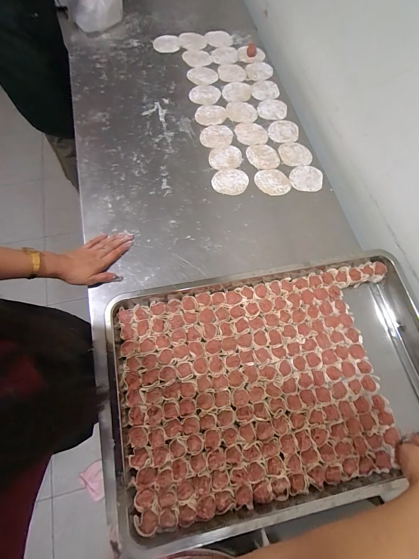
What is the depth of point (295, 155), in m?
0.719
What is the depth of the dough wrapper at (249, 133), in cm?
74.3
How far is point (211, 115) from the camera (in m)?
0.764
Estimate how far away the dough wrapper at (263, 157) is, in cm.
71.2
